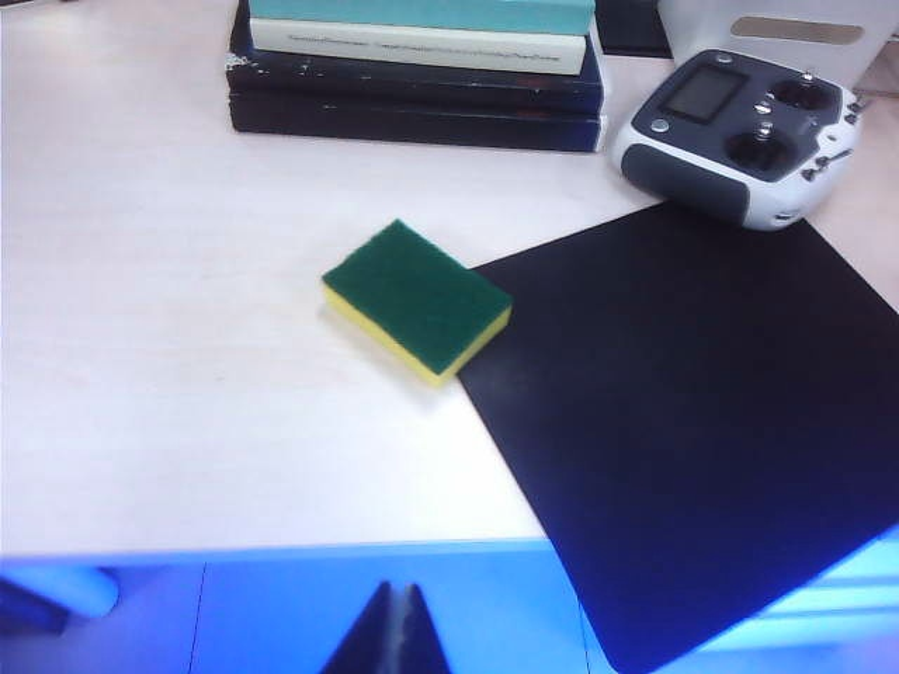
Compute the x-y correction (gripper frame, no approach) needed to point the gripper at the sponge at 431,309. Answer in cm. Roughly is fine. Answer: left: 1 cm, down: 10 cm
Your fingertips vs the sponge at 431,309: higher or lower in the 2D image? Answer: lower
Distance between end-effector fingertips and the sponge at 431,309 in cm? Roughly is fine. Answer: 30 cm
